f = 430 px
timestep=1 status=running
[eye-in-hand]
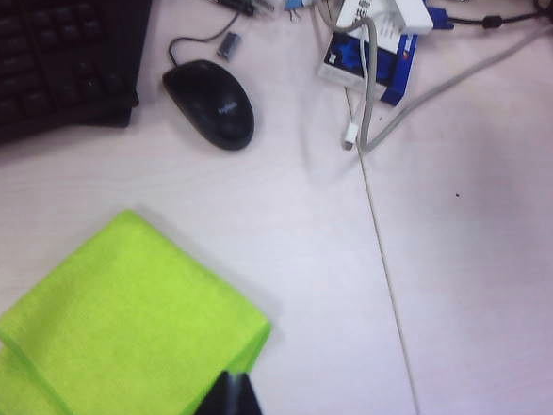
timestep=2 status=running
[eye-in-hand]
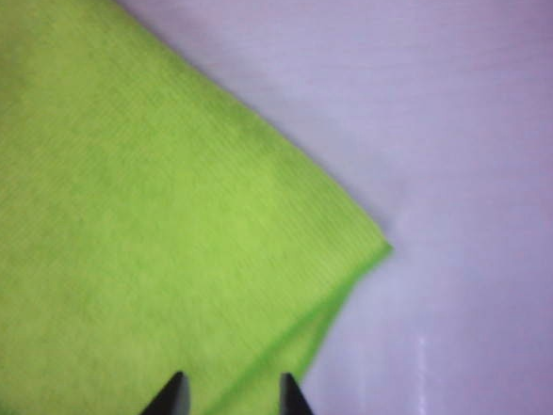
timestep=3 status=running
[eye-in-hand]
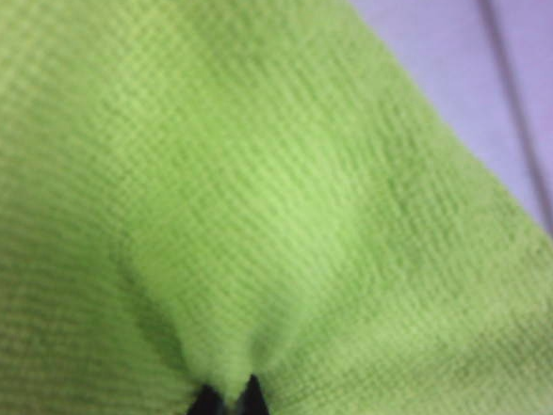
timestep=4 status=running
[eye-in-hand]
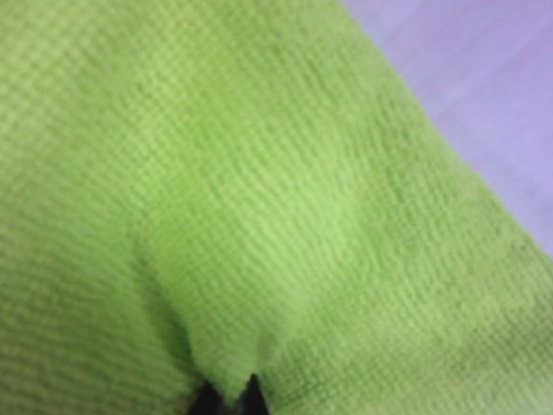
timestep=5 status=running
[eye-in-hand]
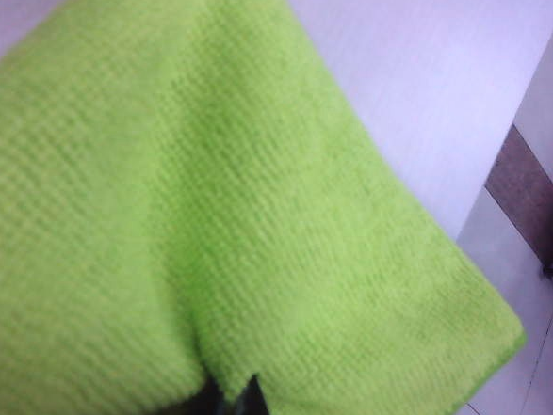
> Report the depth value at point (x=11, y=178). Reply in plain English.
Roughly 0.073 metres.
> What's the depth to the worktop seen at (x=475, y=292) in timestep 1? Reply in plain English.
Roughly 0.407 metres.
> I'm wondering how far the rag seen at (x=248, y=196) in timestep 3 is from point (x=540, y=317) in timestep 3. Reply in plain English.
Somewhere around 0.080 metres.
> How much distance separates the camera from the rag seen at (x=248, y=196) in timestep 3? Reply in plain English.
Looks like 0.087 metres.
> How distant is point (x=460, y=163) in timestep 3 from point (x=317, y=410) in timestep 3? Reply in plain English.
I'd say 0.066 metres.
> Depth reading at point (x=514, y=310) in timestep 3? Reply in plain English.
Somewhere near 0.106 metres.
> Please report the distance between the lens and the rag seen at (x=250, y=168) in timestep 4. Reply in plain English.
Estimated at 0.088 metres.
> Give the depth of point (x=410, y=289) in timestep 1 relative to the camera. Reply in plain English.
It's roughly 0.396 metres from the lens.
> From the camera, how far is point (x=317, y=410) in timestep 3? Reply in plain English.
It's roughly 0.100 metres from the lens.
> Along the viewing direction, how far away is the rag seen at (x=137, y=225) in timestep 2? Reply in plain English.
The depth is 0.153 metres.
